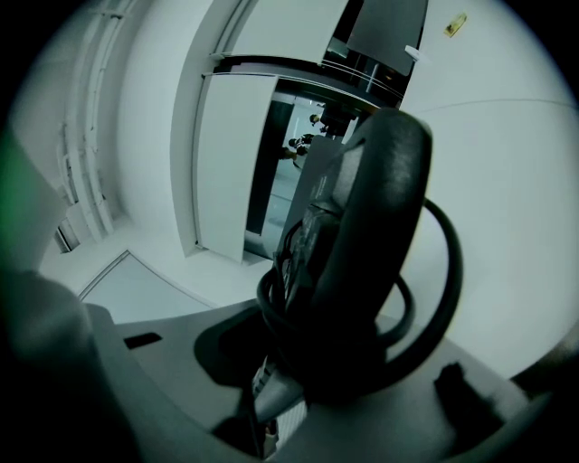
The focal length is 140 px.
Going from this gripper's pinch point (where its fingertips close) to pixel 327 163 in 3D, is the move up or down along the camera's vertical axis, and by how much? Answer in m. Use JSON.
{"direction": "up", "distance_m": 0.292}

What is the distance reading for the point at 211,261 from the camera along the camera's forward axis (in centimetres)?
105.6

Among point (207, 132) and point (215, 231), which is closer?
point (207, 132)

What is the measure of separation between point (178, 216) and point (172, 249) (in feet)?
1.410

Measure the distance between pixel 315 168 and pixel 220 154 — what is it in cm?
58.0

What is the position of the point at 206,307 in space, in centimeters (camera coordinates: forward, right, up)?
(77.9, -59.0, -53.4)

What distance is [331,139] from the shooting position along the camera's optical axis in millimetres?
405

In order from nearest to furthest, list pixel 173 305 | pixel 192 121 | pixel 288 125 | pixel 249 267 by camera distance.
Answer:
pixel 192 121 < pixel 173 305 < pixel 288 125 < pixel 249 267

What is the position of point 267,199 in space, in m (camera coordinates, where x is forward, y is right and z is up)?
(1.214, -0.226, 0.286)

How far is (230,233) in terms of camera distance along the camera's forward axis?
94.2 cm

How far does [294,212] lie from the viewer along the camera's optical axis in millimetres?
565

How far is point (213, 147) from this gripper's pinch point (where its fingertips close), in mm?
894

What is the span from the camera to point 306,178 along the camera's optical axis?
486 millimetres

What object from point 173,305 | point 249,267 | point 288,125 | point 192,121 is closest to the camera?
point 192,121

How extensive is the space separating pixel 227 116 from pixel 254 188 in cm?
65.7

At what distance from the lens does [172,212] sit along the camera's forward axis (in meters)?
0.778

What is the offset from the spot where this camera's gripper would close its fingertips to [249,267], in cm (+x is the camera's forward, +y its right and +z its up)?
(103.6, -36.9, -26.7)

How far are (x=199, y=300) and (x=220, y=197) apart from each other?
73.7 cm

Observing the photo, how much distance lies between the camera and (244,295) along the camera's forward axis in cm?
92.2

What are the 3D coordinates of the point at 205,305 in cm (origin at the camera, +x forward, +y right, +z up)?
(79.2, -60.4, -52.2)

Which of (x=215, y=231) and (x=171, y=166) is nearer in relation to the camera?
(x=171, y=166)

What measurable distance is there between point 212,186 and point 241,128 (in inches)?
15.86

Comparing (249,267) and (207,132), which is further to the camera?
(249,267)

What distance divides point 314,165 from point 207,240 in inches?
40.21

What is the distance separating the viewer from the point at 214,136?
622 mm

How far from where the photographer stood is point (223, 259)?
1116 millimetres
